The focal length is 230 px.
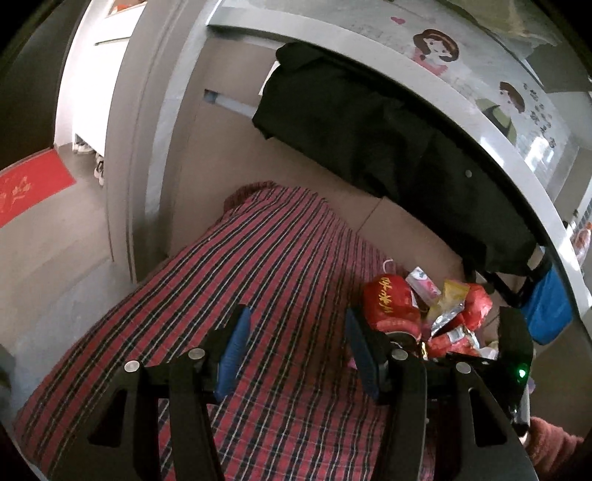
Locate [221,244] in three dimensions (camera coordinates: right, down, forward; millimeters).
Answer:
(-85, -6, 247)

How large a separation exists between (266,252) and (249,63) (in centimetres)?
38.4

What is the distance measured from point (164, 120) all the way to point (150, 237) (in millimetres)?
368

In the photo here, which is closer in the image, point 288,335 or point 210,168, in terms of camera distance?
point 288,335

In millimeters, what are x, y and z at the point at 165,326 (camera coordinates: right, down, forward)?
(-104, 61, 152)

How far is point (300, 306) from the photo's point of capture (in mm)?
236

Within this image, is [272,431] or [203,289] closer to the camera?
[272,431]

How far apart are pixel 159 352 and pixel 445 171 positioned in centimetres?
44.0

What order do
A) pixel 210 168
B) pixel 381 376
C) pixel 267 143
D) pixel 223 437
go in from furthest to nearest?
pixel 210 168, pixel 267 143, pixel 223 437, pixel 381 376

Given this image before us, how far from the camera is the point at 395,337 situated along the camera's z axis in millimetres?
207

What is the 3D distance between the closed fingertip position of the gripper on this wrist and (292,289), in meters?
0.118

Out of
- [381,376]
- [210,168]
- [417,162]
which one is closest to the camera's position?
[381,376]

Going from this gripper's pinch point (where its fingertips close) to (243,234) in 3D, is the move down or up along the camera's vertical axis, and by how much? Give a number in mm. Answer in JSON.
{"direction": "up", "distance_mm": 54}

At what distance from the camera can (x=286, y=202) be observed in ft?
1.177

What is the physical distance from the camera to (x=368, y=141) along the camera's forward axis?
1.059 feet

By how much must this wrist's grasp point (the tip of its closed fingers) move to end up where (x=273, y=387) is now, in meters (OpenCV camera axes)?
(-0.018, 0.076, 0.027)

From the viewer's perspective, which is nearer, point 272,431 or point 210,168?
point 272,431

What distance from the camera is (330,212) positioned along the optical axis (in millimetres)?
394

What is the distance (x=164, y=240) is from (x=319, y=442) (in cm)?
71.5

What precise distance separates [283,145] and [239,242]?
0.236 m

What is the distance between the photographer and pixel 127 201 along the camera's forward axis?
464 millimetres

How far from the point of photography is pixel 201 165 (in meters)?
0.478

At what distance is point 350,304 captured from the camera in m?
0.270

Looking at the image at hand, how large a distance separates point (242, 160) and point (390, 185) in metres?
0.296

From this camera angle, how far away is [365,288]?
0.272m

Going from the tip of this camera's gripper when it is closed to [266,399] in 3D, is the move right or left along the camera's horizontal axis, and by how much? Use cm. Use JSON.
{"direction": "left", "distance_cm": 2.2}

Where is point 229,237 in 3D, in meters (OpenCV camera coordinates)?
(-0.079, -0.014, 0.260)
